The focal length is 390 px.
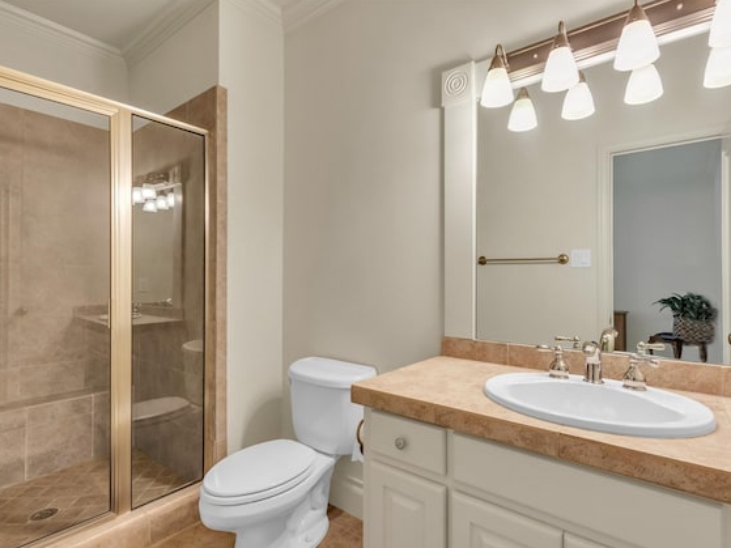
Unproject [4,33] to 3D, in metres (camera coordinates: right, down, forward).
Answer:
(-2.00, -1.33, 2.27)

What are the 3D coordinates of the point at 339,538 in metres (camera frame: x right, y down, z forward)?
(-0.11, 1.16, 1.74)

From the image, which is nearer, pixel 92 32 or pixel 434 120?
pixel 434 120

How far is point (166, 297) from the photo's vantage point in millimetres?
1962

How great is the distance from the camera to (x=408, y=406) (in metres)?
1.00

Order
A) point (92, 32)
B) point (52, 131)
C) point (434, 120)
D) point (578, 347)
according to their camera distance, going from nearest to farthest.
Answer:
point (578, 347)
point (434, 120)
point (52, 131)
point (92, 32)

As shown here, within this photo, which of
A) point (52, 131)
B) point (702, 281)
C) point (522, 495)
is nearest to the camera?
point (522, 495)

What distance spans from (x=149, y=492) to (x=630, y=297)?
7.00 feet

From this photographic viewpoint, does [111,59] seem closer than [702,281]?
No

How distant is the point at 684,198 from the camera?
1.06m

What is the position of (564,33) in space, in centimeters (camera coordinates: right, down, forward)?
(61, -73, 118)

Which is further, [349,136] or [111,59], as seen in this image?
[111,59]

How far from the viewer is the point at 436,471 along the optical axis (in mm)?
966

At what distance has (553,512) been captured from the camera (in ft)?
2.57

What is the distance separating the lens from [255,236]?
2127 mm

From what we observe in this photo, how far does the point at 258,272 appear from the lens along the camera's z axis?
214cm

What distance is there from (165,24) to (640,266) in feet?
8.74

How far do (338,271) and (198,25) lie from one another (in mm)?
1500

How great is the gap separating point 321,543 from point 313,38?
7.96ft

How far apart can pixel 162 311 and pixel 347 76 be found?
1451 millimetres

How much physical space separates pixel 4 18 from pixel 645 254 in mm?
3322

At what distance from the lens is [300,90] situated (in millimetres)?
2152

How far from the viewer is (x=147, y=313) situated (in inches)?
74.4
